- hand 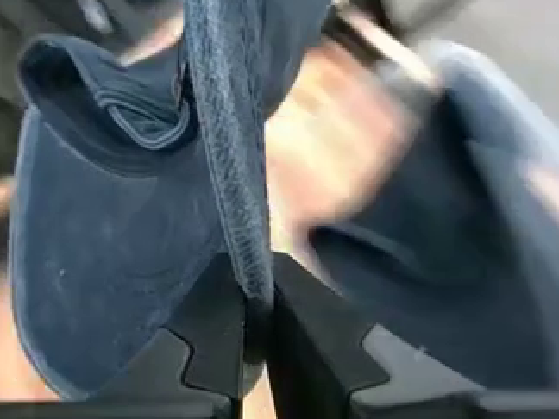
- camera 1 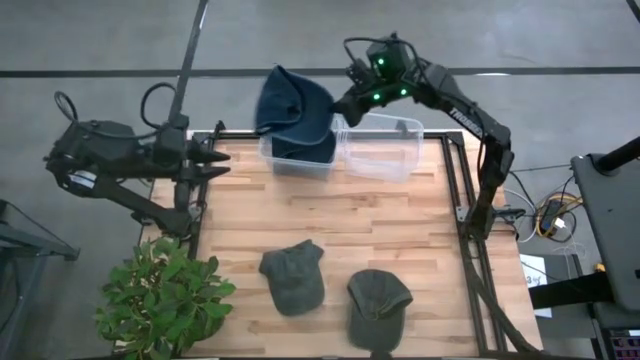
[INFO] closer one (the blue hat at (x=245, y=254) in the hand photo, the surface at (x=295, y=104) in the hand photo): the blue hat at (x=245, y=254) in the hand photo
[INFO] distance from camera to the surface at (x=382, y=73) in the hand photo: 60 centimetres
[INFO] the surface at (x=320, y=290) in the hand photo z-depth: 9 centimetres
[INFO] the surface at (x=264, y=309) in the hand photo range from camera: 9 centimetres
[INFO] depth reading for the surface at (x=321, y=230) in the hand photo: 44 centimetres
